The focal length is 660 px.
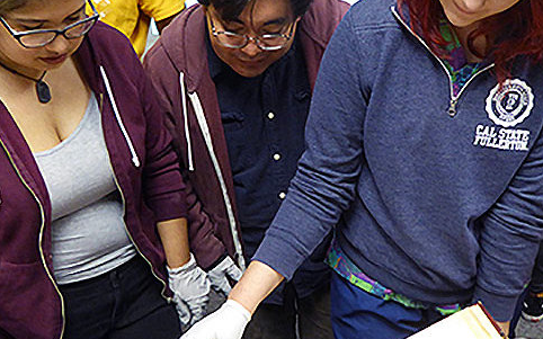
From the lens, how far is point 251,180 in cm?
134

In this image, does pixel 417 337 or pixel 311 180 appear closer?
pixel 417 337

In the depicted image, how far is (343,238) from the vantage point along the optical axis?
1.08m

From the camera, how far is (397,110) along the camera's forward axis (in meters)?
0.91

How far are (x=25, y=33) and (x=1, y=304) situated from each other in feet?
1.37

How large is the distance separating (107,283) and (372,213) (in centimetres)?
48

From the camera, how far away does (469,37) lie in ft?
2.87

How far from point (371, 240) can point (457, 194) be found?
0.54ft

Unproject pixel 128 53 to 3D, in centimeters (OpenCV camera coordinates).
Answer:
(-24, -20, 117)

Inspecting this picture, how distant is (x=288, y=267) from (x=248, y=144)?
0.43 m

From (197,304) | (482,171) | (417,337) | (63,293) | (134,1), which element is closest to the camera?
(417,337)

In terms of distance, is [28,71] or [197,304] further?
[197,304]

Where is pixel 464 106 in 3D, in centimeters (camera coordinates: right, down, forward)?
(26, -9, 88)

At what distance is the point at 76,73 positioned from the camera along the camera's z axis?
1.12m

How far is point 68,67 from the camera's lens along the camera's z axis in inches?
44.0

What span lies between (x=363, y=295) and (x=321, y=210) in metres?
0.18

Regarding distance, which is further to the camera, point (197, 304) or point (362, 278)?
point (197, 304)

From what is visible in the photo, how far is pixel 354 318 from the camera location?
42.7 inches

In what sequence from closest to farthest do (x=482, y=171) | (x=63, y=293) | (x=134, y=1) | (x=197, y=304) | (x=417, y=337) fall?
(x=417, y=337), (x=482, y=171), (x=63, y=293), (x=197, y=304), (x=134, y=1)

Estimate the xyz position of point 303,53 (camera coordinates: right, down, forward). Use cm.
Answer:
(7, -23, 133)

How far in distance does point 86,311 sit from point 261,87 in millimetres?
524

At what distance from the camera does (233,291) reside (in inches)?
37.5

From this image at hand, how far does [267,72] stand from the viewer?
130cm
